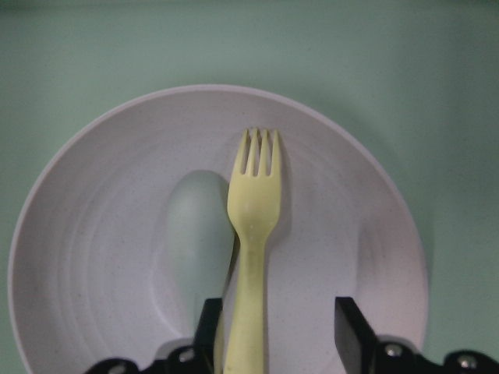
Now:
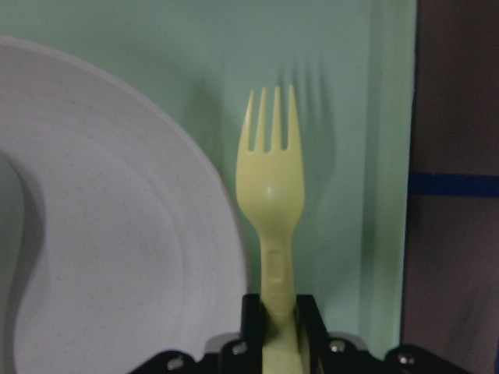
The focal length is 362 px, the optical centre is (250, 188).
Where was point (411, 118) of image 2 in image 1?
out of view
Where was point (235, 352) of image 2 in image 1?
on the gripper
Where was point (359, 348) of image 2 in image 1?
on the gripper
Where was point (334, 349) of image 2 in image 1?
on the gripper
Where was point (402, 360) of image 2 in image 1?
on the gripper
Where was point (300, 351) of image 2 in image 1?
on the gripper
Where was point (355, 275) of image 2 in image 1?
out of view
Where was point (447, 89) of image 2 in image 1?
out of view
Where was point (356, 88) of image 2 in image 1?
out of view
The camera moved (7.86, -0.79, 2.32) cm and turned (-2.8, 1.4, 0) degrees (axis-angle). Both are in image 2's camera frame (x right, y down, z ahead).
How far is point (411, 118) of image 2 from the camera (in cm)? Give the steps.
Same point in image 1: out of view, so can't triangulate
Estimated depth ≈ 16.0 cm
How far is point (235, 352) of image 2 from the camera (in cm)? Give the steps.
Same point in image 1: it moves with the camera, so can't triangulate
Estimated depth ≈ 11.1 cm
